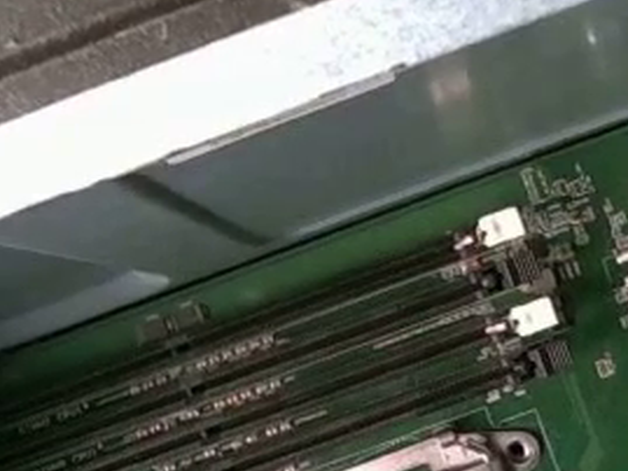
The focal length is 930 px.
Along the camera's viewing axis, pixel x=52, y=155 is 0.073 meters out.
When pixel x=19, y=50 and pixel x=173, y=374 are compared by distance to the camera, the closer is pixel x=19, y=50.
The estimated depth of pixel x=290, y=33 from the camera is 0.071 meters.
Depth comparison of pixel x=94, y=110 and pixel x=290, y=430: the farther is pixel x=290, y=430.
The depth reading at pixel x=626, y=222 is 0.211 meters.
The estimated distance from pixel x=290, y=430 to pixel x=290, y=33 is 0.155 meters.
